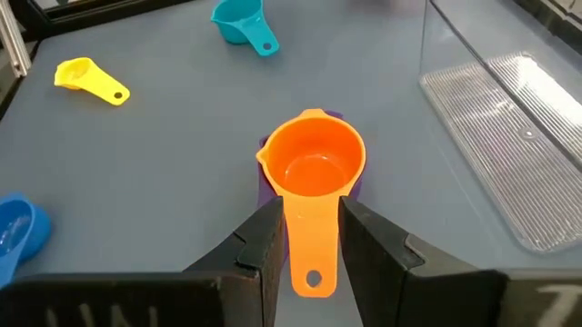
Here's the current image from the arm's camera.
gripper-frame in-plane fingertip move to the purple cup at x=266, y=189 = left: 2.9 centimeters / down: 3.8 centimeters
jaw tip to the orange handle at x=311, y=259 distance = 8.6 centimeters
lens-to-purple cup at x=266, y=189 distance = 22.2 centimeters
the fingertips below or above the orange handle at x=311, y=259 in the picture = above
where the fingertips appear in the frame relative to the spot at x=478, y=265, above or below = above
